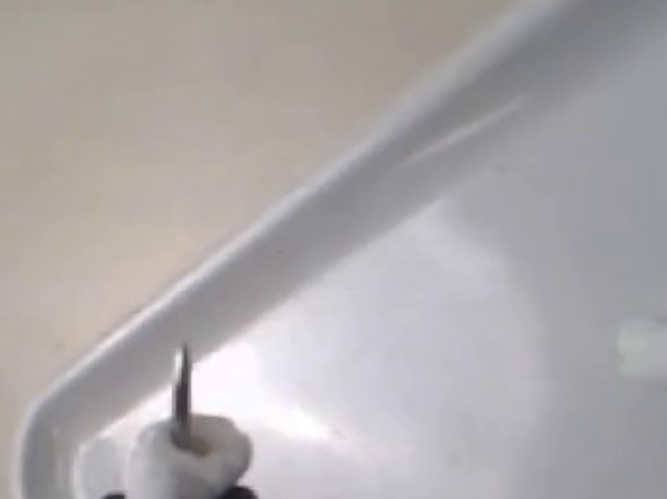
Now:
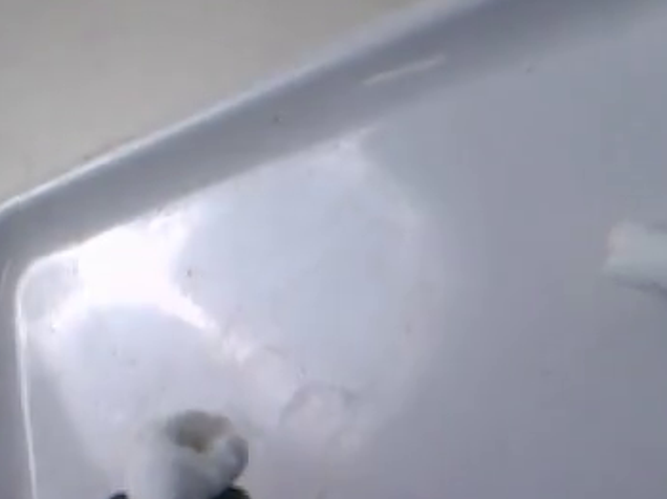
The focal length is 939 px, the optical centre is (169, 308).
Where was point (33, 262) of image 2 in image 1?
[83, 444]
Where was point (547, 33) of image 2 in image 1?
[507, 149]
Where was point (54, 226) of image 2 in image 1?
[95, 405]
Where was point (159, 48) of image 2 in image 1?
[156, 219]
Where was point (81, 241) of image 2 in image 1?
[122, 415]
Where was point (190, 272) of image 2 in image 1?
hidden
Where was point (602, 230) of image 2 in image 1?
[608, 333]
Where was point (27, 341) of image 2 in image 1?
out of view
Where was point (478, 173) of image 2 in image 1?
[475, 293]
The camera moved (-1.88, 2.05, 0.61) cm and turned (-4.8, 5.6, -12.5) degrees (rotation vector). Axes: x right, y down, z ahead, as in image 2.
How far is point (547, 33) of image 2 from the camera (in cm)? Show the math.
Match in image 1: (507, 149)
Lens distortion: small
Corrected for the turn = (507, 149) rotated by (4.8, -5.6, 12.5) degrees = (445, 140)
Shift in y = 140 - 33 = 107 px
Pixels from centre = 140 - 308 = -168 px
Depth = (focal length * move down - pixels from centre * move ahead) / shift = (939 * 2.05 - (-168) * 0.61) / 107 = (1924.95 - (-102.48)) / 107 = 2027.43 / 107 = 18.9 cm
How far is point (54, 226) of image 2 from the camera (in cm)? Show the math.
Match in image 1: (95, 405)
Lens distortion: small
Corrected for the turn = (95, 405) rotated by (4.8, -5.6, 12.5) degrees = (-8, 299)
Shift in y = 299 - 226 = 73 px
Pixels from centre = 299 - 308 = -9 px
Depth = (focal length * move down - pixels from centre * move ahead) / shift = (939 * 2.05 - (-9) * 0.61) / 73 = (1924.95 - (-5.49)) / 73 = 1930.44 / 73 = 26.4 cm
